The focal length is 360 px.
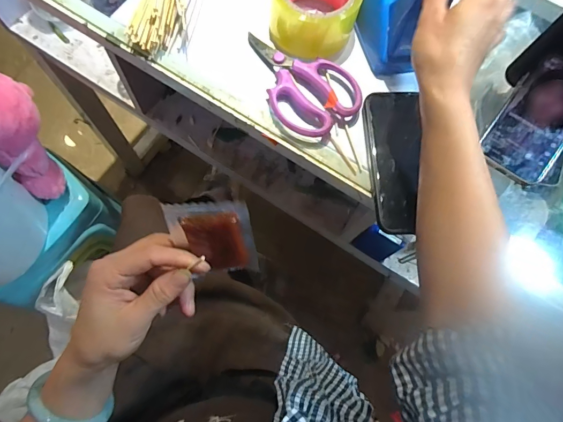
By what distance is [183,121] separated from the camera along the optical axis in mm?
579

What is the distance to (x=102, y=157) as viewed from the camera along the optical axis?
115.5cm

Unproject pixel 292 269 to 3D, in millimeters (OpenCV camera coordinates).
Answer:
(29, 174, 1086)

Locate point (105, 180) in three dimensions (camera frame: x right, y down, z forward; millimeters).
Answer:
(-573, -99, 1146)

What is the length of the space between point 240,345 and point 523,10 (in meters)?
0.59

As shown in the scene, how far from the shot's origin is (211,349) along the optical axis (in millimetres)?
511

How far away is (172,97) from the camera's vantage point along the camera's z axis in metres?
0.59

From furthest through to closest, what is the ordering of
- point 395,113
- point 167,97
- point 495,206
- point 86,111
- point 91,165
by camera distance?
point 91,165 > point 86,111 > point 167,97 > point 395,113 > point 495,206

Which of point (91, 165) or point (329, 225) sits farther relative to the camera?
point (91, 165)

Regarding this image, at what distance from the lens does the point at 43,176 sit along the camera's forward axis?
23.89 inches

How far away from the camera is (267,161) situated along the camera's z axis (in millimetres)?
568

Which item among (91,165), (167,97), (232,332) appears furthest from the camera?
(91,165)

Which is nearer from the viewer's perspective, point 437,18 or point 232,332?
point 437,18

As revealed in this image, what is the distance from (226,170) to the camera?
56.4 cm

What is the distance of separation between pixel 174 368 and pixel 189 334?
0.05m

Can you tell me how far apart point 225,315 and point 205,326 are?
0.103ft

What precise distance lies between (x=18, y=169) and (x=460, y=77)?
616 millimetres

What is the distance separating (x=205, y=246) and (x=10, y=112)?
0.43 m

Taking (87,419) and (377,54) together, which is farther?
(377,54)

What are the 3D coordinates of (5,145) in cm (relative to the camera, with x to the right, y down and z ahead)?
(-40.0, -9.5, 50.3)

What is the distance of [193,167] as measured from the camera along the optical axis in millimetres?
1260

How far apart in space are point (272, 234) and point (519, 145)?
741mm

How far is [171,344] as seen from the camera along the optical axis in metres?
0.48
